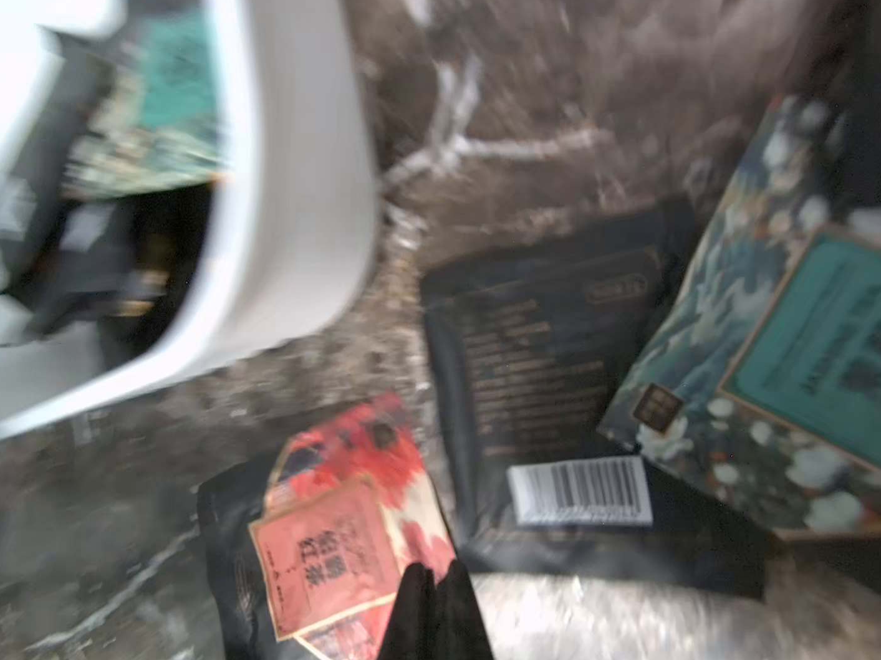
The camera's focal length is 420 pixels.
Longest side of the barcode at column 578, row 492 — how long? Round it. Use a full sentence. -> The longest measurement of the barcode at column 578, row 492 is around 4 cm.
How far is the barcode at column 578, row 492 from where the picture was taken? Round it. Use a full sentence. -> In this image, the depth of the barcode at column 578, row 492 is roughly 11 cm.
